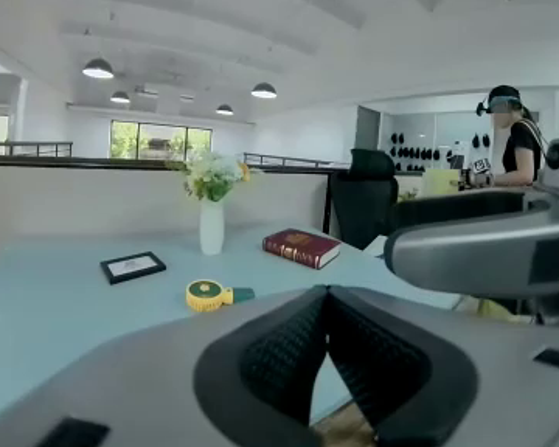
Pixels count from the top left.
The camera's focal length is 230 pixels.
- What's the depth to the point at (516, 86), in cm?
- Around 155.7 centimetres.
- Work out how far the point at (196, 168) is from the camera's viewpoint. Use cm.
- Around 60.9 centimetres.
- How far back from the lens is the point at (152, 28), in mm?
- Around 3466 millimetres.
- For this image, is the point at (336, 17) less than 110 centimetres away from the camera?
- No.
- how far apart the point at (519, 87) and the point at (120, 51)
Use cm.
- Around 751.7 centimetres.
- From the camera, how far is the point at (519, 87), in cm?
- Around 154.7 centimetres.
